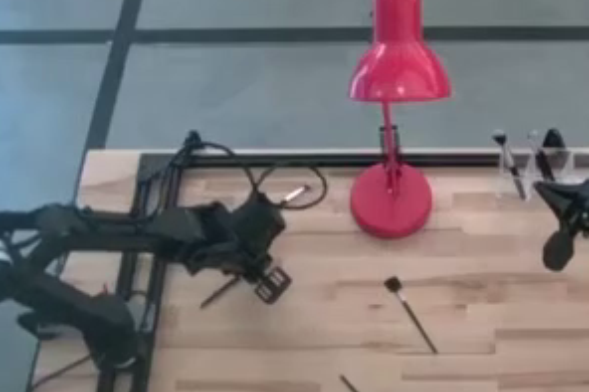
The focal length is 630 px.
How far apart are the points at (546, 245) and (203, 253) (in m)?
0.469
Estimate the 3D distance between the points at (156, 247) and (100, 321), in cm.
15.8
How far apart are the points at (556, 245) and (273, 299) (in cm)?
44.7
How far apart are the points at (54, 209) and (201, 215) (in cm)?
19.9
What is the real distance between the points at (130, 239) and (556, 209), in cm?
59.0
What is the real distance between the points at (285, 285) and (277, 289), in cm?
1.4
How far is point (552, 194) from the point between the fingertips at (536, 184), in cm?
3.5
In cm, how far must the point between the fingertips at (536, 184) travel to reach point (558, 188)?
3.6
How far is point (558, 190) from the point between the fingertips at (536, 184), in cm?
3.7
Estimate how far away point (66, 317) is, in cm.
83.6
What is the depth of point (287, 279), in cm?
101.4
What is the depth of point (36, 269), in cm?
70.0
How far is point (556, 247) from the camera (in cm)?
87.1
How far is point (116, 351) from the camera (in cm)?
93.5
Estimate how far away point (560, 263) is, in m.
0.897
